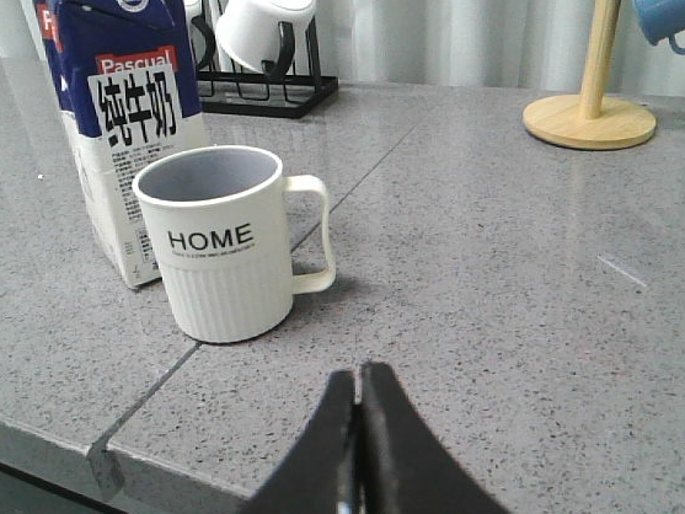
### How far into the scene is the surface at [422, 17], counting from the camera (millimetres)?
787 mm

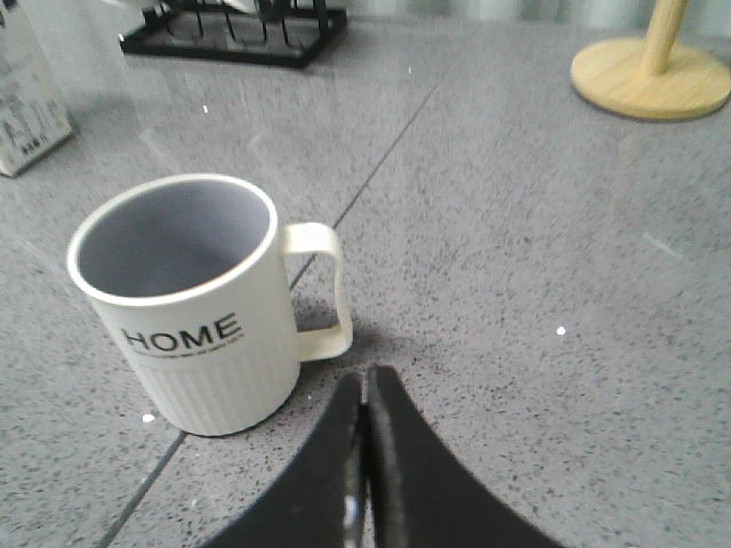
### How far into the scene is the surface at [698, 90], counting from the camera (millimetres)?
459 mm

